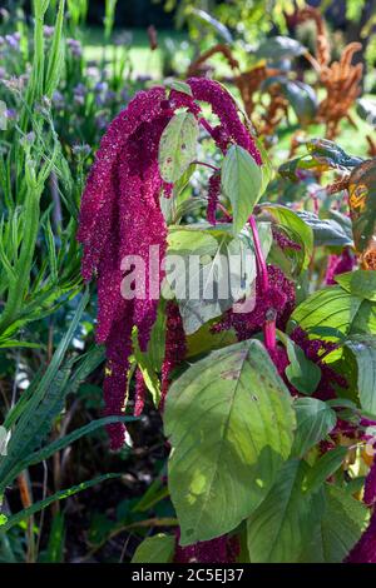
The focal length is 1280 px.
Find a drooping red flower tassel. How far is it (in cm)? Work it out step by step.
Location: (138, 219)
Opposite edges: (113, 447), (191, 79)
Span in the image = √((191 − 113)² + (447 − 79)²) = 376 px
Physical span ≈ 30.6 cm
Distance = focal length × physical span / span in the image = 1280 × 30.6 / 376 = 104.2 cm
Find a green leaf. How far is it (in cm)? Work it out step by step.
Location: (224, 438)
Opposite edges: (202, 538), (250, 340)
Span in the image = √((250 − 202)² + (538 − 340)²) = 204 px
Physical span ≈ 15.9 cm
Distance = focal length × physical span / span in the image = 1280 × 15.9 / 204 = 99.8 cm
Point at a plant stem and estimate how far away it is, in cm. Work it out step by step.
Location: (263, 289)
Opposite edges: (252, 215), (272, 350)
Span in the image = √((272 − 252)² + (350 − 215)²) = 136 px
Physical span ≈ 11.3 cm
Distance = focal length × physical span / span in the image = 1280 × 11.3 / 136 = 106.4 cm
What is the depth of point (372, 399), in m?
1.044
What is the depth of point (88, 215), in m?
1.038
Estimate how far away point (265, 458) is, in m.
0.995
